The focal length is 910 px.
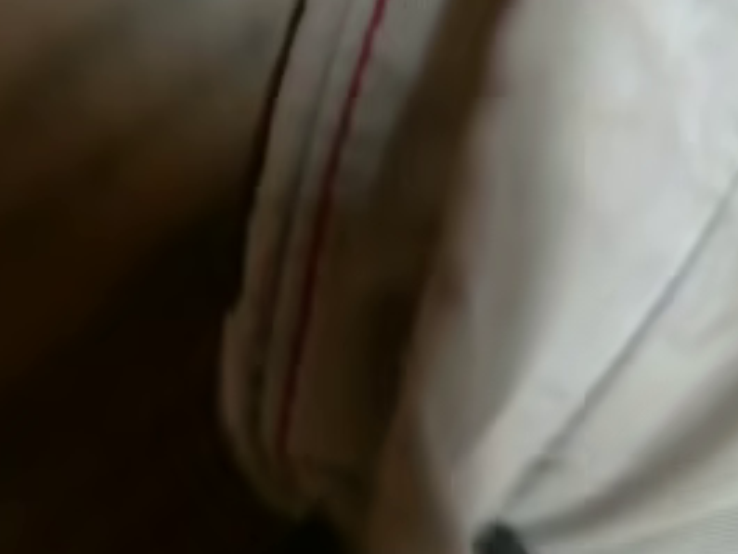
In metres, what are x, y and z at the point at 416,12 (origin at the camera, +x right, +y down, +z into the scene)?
(0.005, -0.029, 0.099)

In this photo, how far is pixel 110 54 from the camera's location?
0.300ft

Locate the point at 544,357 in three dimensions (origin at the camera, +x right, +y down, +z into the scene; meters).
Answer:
(0.021, 0.010, 0.107)

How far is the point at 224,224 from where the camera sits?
99 mm

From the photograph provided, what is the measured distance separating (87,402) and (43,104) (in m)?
0.031

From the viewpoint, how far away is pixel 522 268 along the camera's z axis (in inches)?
4.19

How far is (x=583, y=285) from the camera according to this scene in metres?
0.109

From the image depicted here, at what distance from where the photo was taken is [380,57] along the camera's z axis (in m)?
0.098

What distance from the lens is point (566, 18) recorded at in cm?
10.5

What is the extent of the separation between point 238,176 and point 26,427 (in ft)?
0.111

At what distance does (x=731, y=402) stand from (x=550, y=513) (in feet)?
0.091

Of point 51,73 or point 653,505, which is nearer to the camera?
point 51,73

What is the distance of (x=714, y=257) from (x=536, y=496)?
0.038m

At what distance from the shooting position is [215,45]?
0.093m

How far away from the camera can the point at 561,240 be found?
108mm

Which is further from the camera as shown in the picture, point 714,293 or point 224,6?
point 714,293

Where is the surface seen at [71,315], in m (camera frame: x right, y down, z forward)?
(-0.030, 0.004, 0.094)

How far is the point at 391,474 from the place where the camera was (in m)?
0.101

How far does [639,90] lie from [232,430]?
0.063 metres

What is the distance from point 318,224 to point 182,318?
1.8cm

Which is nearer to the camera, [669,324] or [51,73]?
[51,73]
